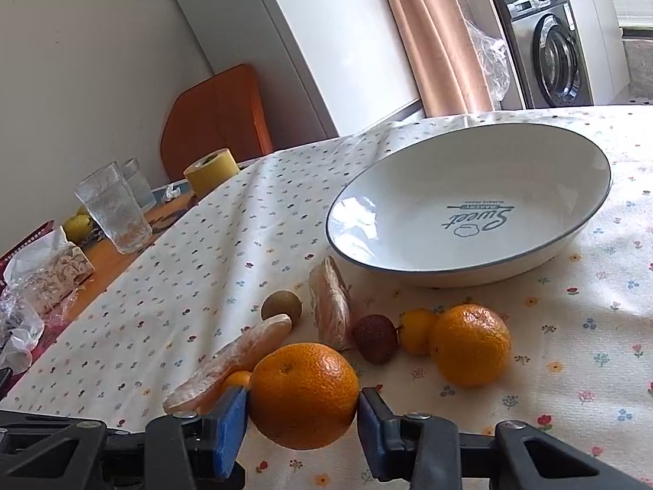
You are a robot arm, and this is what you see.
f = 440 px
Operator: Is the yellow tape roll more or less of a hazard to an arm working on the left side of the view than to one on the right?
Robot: more
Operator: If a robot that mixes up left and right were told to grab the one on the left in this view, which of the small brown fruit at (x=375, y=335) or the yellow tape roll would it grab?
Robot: the small brown fruit
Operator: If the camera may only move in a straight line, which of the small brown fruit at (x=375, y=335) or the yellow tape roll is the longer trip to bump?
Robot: the yellow tape roll
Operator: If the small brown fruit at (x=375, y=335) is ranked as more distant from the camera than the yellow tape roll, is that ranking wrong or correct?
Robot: wrong
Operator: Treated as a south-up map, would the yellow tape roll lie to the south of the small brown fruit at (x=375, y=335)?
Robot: yes
